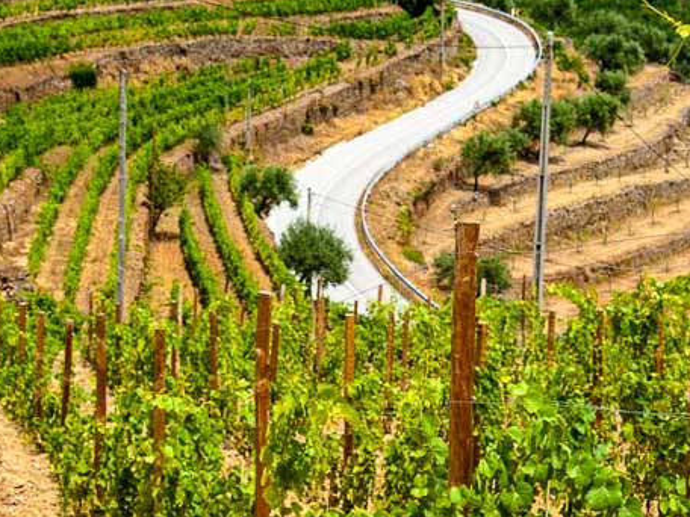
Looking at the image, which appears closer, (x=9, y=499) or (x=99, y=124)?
(x=9, y=499)

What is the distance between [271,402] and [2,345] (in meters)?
10.1

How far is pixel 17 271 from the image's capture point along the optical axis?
25.5 m

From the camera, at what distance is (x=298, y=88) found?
45828 mm

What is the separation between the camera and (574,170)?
43118mm

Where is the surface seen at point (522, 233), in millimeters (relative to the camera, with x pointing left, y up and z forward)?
(-5276, 743, 38099)

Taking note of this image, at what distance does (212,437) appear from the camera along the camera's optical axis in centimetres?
875

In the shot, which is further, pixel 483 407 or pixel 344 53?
pixel 344 53

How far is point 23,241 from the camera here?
2974cm

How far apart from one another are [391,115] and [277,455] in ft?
136

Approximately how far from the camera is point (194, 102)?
4181 centimetres

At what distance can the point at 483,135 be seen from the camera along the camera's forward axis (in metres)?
42.4

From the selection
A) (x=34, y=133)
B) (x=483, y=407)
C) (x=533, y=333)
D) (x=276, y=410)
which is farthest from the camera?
(x=34, y=133)

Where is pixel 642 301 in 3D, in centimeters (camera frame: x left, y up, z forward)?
(-294, -43, 1267)

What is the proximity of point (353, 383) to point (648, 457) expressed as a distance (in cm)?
243

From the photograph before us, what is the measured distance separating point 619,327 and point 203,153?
2671 centimetres

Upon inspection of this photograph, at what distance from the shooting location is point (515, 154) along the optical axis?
43.2 meters

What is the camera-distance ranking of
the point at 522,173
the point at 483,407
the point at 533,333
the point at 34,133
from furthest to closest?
the point at 522,173 > the point at 34,133 > the point at 533,333 > the point at 483,407

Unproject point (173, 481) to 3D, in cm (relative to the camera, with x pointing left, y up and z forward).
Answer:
(112, -146, 850)

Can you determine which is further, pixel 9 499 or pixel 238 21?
pixel 238 21

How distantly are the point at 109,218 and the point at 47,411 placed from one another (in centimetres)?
1881

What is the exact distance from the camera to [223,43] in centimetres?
4711

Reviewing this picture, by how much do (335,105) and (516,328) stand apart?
30737 millimetres
